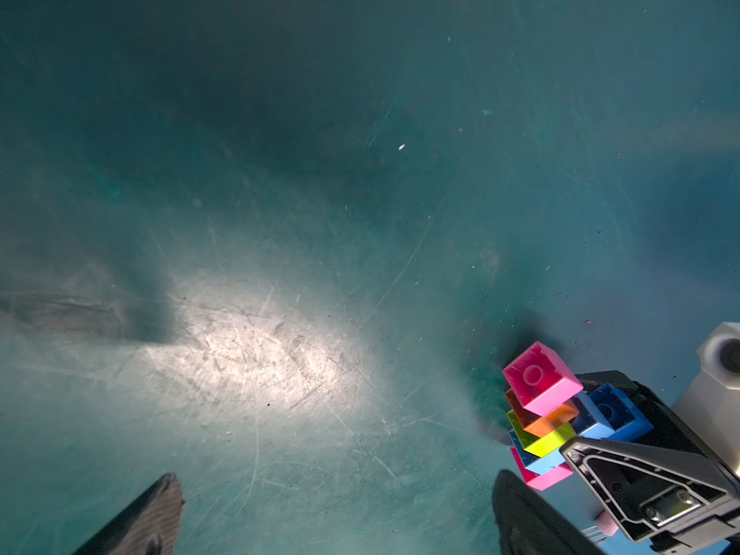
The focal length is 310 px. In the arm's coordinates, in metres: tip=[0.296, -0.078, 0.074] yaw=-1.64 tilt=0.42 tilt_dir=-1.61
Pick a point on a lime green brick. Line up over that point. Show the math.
Lime green brick: pixel (538, 446)
Spot straight below the gripper: (286, 352)
Gap right in the image ≈ 0.162 m
Gap up in the image ≈ -0.100 m
Image right, in the arm's axes = (cos(yaw), sin(yaw)) = (cos(-1.64), sin(-1.64)) = (-0.069, -0.998)
Image up, in the arm's axes = (-sin(yaw), cos(yaw)) = (0.998, -0.069)
Move = gap right · image right + gap up · image up = 0.162 · (-0.069, -0.998) + (-0.100) · (0.998, -0.069) = (-0.111, -0.155) m
New position = tip + move = (0.296, -0.078) + (-0.111, -0.155) = (0.185, -0.233) m
Distance to move = √((-0.111)² + (-0.155)²) = 0.191 m
Lined up to begin with (within 0.02 m)? 0.191 ≥ 0.02, so no
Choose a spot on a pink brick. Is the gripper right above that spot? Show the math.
Pink brick: pixel (544, 384)
Spot straight below the gripper: (286, 352)
Gap right in the image ≈ 0.155 m
Gap up in the image ≈ -0.049 m
Image right, in the arm's axes = (cos(yaw), sin(yaw)) = (cos(-1.64), sin(-1.64)) = (-0.069, -0.998)
Image up, in the arm's axes = (-sin(yaw), cos(yaw)) = (0.998, -0.069)
Move = gap right · image right + gap up · image up = 0.155 · (-0.069, -0.998) + (-0.049) · (0.998, -0.069) = (-0.060, -0.151) m
New position = tip + move = (0.296, -0.078) + (-0.060, -0.151) = (0.236, -0.229) m
Distance to move = √((-0.060)² + (-0.151)²) = 0.162 m
Lined up (within 0.02 m)? 0.162 ≥ 0.02, so no
